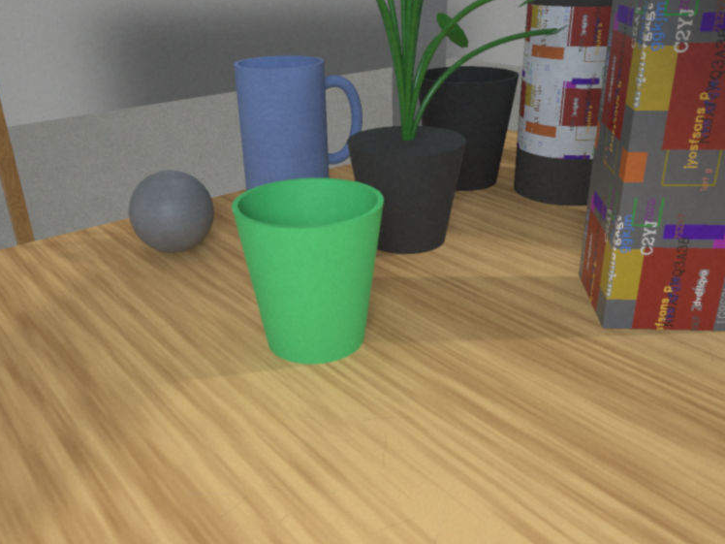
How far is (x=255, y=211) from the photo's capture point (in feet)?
1.226

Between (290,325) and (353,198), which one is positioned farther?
(353,198)

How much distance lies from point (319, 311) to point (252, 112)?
0.875 feet

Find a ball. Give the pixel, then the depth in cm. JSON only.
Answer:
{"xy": [171, 211], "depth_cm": 46.8}

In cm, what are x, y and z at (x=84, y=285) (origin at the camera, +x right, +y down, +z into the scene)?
(-18.5, 0.9, 45.8)

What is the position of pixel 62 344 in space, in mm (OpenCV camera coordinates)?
(-170, 41, 389)

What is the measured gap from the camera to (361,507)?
0.270m

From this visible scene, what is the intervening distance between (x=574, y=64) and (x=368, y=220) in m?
0.284

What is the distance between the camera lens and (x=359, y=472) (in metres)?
0.288

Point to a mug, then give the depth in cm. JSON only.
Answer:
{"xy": [288, 117], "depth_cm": 55.4}

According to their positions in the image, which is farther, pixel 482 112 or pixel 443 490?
pixel 482 112

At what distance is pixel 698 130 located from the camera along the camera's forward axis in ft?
1.117

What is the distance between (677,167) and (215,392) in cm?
25.9

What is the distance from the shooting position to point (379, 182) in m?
0.466

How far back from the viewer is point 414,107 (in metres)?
0.471

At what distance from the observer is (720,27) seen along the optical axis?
320 mm

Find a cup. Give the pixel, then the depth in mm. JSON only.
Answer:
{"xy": [473, 116], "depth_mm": 578}

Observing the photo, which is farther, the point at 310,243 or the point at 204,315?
the point at 204,315

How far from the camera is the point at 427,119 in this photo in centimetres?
60.1

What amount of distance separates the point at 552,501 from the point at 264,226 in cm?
17.3
